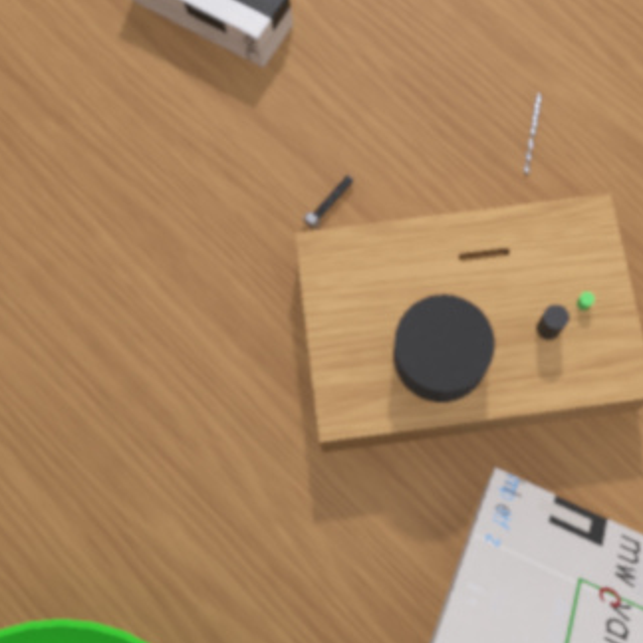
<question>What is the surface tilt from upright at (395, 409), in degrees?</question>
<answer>90</answer>
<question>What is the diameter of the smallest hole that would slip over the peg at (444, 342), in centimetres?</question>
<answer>4.8</answer>
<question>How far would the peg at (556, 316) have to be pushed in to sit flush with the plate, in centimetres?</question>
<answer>2.2</answer>
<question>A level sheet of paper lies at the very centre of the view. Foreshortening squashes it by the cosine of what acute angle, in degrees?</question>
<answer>16</answer>
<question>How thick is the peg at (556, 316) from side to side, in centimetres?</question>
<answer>1.3</answer>
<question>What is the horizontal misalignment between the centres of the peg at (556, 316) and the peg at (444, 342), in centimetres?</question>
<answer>5.7</answer>
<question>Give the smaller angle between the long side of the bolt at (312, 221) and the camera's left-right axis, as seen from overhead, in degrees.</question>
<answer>50</answer>
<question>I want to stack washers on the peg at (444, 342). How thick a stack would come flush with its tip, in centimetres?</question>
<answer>2.7</answer>
